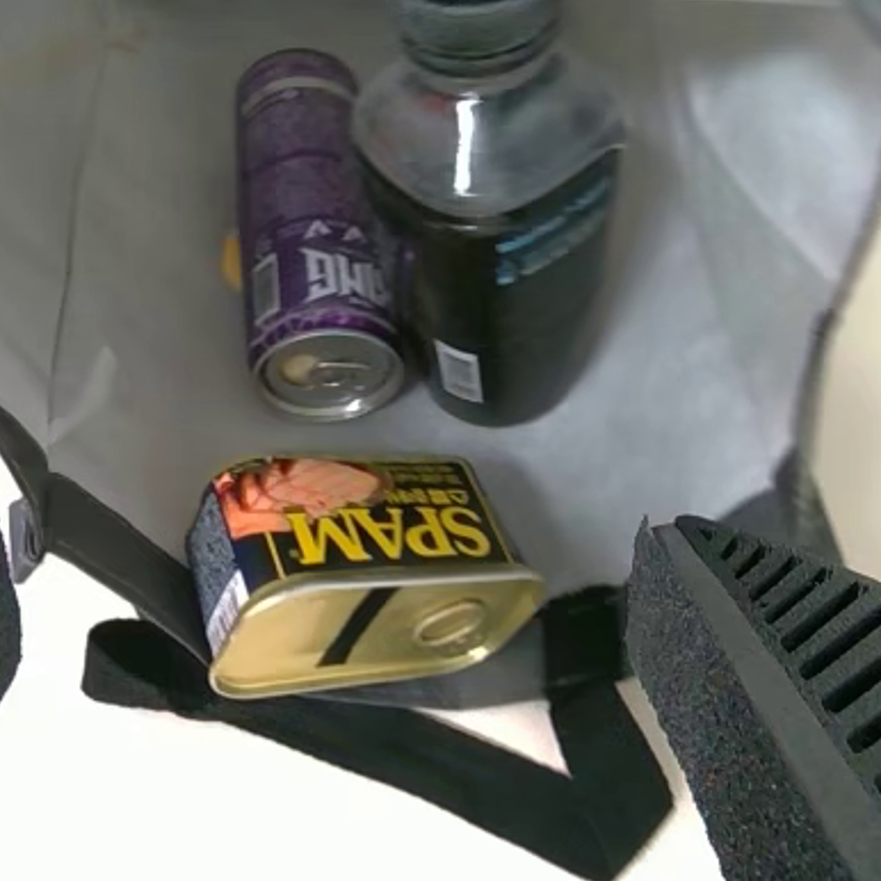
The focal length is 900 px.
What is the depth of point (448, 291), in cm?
26.5
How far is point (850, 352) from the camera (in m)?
0.333
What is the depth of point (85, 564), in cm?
22.2
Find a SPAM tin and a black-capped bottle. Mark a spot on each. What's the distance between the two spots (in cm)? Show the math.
SPAM tin: pixel (348, 571), depth ≈ 23.8 cm
Black-capped bottle: pixel (489, 138), depth ≈ 22.9 cm
Offset in the image plane ≈ 11.7 cm
Depth offset = 23.8 - 22.9 = 0.9 cm
Distance = √(offset in the image plane² + depth offset²) = √(11.7² + 0.9²) = 11.7 cm
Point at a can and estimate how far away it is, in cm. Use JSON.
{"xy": [327, 364], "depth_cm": 31.8}
